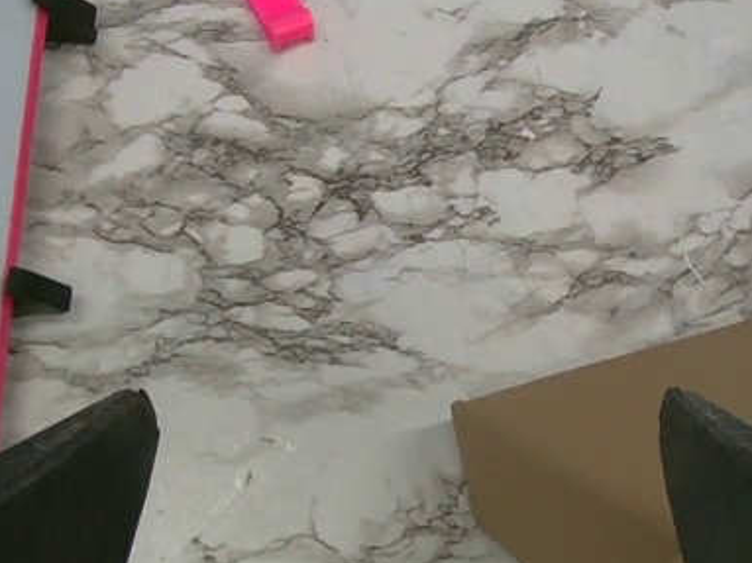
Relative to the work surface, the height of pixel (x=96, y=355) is 0.0 cm.
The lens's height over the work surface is 41.2 cm.
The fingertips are 26.6 cm off the work surface.
